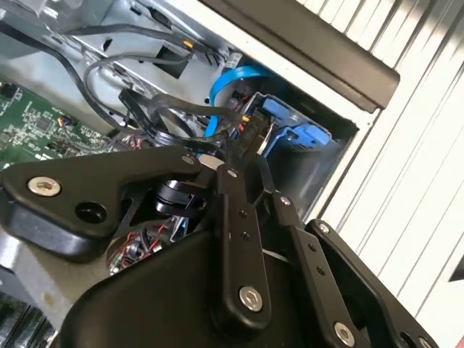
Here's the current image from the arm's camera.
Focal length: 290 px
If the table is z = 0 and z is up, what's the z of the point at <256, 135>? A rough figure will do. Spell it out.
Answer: Fifteen centimetres
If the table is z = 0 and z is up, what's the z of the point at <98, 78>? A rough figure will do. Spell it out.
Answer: Zero centimetres
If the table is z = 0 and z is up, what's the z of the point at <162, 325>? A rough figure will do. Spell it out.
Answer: Twenty-nine centimetres
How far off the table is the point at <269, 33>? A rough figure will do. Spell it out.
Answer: Seventeen centimetres
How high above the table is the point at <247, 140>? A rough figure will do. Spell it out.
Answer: Fifteen centimetres
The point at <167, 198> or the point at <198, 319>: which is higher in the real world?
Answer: The point at <198, 319>
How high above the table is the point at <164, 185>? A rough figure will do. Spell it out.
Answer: Twenty-four centimetres
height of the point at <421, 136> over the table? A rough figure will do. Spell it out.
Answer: Zero centimetres
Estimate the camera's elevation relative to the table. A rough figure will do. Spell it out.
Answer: Thirty-four centimetres
